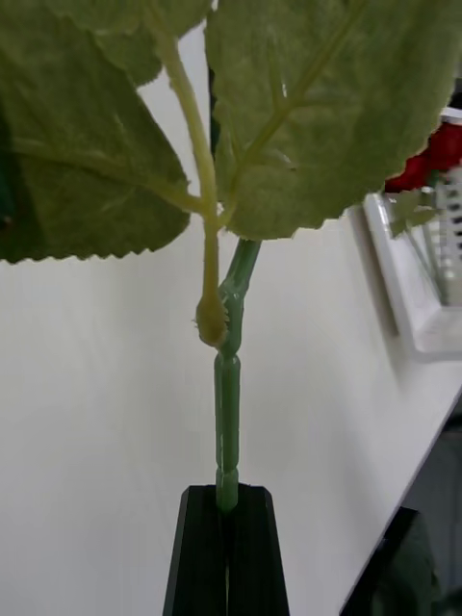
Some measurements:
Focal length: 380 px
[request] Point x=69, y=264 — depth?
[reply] 27.3 cm.
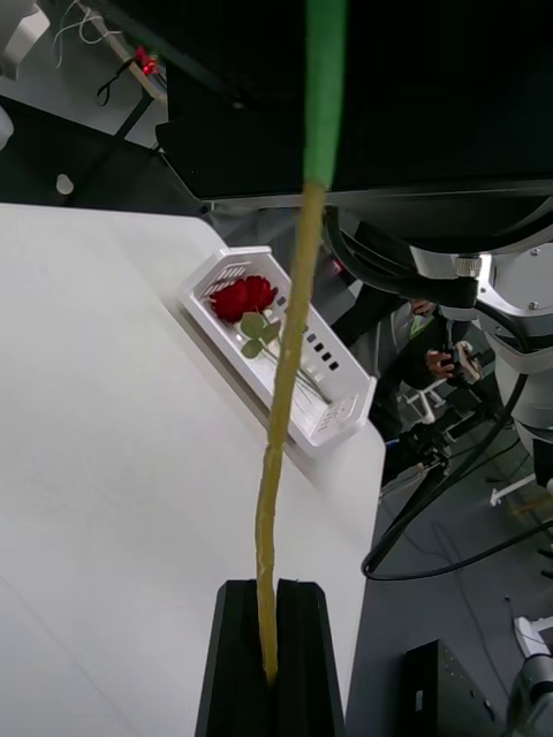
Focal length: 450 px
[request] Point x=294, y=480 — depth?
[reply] 70.4 cm.
